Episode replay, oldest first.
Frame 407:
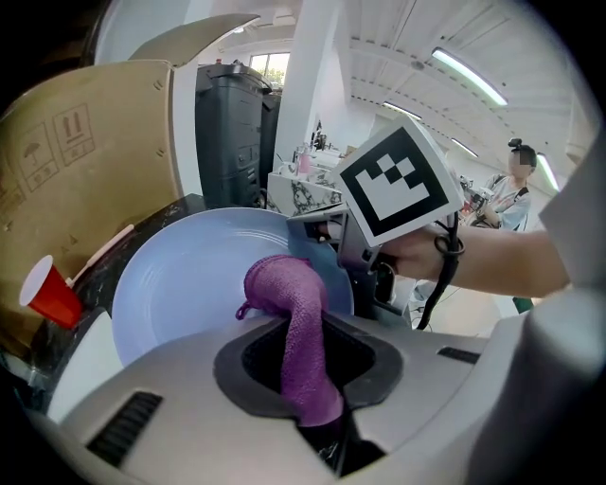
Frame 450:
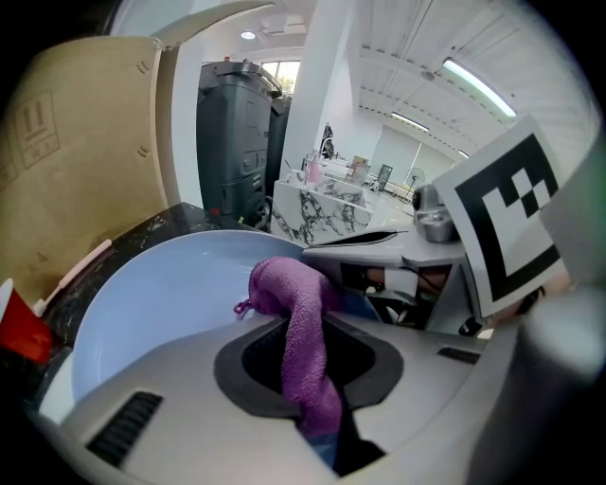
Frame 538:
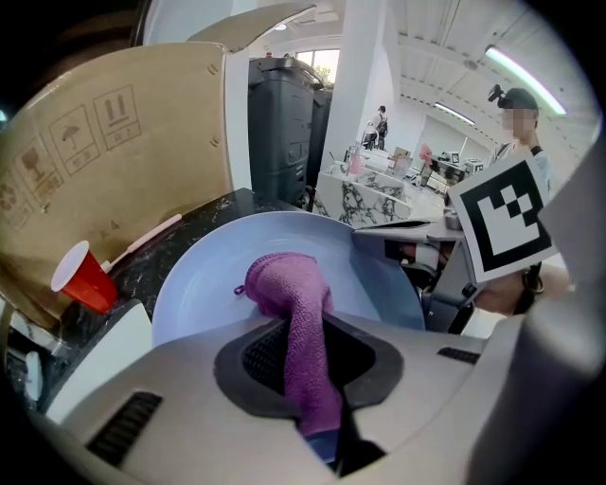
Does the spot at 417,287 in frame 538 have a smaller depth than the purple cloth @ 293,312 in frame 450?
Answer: No
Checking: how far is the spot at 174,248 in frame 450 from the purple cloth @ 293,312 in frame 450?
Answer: Approximately 134 millimeters
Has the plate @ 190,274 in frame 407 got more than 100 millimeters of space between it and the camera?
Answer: Yes
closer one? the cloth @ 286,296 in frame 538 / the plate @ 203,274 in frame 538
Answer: The cloth
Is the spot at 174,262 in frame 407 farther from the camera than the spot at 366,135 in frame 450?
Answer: No
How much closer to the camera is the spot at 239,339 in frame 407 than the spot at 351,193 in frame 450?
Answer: 853 millimeters
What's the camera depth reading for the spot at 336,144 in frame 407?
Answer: Approximately 4086 millimeters
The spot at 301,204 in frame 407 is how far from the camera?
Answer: Approximately 712 millimeters
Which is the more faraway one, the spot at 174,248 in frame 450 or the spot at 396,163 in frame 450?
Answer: The spot at 396,163 in frame 450
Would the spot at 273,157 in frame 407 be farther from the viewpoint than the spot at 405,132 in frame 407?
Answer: Yes
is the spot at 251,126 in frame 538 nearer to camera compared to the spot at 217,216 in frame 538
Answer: No
